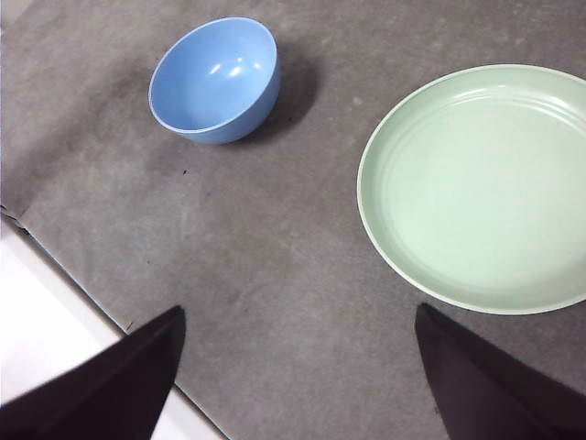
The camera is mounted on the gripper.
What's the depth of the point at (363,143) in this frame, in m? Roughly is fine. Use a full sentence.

The point at (363,143) lies at roughly 0.38m from the camera.

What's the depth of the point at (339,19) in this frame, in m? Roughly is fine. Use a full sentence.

The point at (339,19) lies at roughly 0.44m from the camera.

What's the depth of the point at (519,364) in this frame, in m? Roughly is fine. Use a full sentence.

The point at (519,364) lies at roughly 0.09m from the camera.

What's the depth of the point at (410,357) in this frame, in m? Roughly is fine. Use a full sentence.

The point at (410,357) lies at roughly 0.30m from the camera.

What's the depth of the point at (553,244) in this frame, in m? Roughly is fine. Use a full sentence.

The point at (553,244) lies at roughly 0.29m from the camera.

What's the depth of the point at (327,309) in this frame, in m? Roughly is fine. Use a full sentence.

The point at (327,309) lies at roughly 0.33m from the camera.

